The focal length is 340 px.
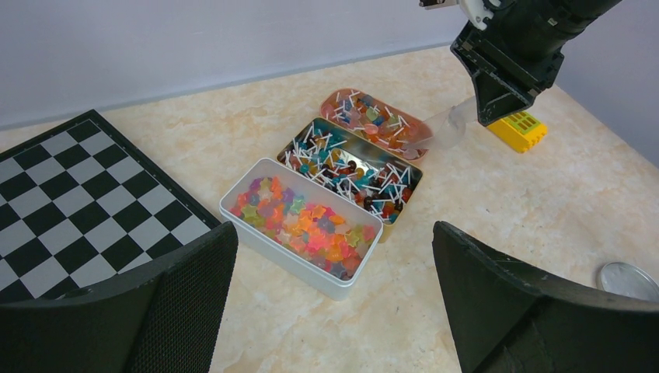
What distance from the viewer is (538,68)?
1.030ft

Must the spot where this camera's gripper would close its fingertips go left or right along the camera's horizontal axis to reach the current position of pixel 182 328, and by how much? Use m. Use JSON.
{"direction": "left", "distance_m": 0.043}

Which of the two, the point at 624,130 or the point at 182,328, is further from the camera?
the point at 624,130

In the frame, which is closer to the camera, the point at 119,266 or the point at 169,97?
the point at 119,266

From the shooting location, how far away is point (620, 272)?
47.2 cm

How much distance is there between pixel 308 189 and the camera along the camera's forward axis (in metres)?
0.459

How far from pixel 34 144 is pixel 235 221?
1.100ft

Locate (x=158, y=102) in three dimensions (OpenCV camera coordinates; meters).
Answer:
(-0.304, -0.144, 0.575)

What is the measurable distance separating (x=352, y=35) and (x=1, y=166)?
614mm

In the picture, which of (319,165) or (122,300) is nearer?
(122,300)

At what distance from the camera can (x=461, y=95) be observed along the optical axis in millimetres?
678

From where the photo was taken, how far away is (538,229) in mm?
509

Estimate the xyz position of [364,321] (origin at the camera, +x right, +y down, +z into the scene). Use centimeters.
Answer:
(3.6, 16.3, 40.4)

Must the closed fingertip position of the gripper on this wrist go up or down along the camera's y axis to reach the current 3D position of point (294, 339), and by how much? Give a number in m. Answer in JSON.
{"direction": "down", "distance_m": 0.156}

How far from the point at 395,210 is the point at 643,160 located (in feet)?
1.702

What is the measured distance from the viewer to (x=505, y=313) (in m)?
0.086

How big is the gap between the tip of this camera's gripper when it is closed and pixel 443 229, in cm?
4.6

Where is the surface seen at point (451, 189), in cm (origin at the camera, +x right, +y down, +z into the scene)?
(18.7, 0.4, 53.5)

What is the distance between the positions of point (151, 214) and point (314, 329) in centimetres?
25.5

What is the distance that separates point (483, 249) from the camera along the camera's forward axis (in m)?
0.108

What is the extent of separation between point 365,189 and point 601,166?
1.480 feet

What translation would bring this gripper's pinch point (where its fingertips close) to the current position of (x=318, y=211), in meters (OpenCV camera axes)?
(-0.023, 0.015, 0.315)

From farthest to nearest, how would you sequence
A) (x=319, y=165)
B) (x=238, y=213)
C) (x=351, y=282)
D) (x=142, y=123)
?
(x=142, y=123) > (x=319, y=165) > (x=238, y=213) > (x=351, y=282)

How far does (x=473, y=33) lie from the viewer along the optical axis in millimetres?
311

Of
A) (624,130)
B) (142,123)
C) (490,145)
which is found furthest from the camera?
(624,130)

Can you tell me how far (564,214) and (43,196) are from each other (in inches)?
29.58

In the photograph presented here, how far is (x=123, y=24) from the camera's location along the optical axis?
49.8 cm
